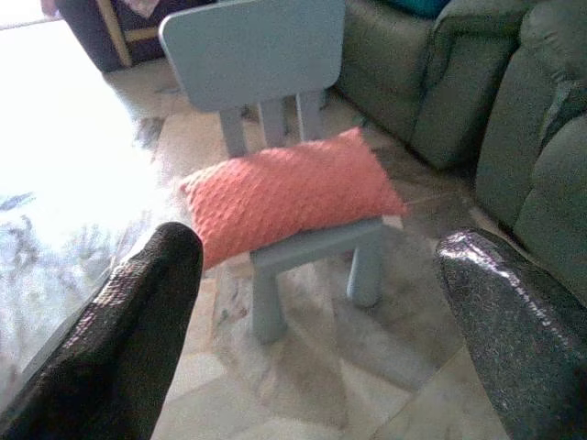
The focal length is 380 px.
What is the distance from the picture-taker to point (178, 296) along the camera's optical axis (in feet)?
0.272

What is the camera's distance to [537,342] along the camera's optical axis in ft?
0.215

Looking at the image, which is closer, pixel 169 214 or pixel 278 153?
pixel 278 153

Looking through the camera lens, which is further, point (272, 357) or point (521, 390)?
point (272, 357)

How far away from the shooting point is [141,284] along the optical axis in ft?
0.229

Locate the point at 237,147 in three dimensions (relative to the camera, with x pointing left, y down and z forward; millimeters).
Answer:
(135, -162, 851)

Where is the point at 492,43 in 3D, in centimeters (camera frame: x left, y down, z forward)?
(-48.9, -43.4, 92.2)

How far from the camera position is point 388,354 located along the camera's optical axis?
89.9 centimetres

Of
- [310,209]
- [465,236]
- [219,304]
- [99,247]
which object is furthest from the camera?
[99,247]

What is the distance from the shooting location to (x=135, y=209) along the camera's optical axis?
1.280 m

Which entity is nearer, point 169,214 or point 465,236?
point 465,236

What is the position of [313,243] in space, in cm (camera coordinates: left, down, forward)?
(-3.4, 5.1, 75.1)

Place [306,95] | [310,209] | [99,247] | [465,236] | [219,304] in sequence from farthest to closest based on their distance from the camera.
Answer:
[99,247]
[219,304]
[306,95]
[310,209]
[465,236]

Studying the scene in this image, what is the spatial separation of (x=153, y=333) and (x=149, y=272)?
0.038 ft

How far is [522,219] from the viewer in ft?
3.280

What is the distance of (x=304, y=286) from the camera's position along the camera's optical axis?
103.1 cm

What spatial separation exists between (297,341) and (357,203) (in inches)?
15.79

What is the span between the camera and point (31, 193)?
1355mm

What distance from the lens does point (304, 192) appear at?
2.412 feet

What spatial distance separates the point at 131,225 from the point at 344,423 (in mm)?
885

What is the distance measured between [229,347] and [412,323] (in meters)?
0.465

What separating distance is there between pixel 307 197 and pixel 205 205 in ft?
0.674

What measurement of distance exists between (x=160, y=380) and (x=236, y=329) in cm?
92.6
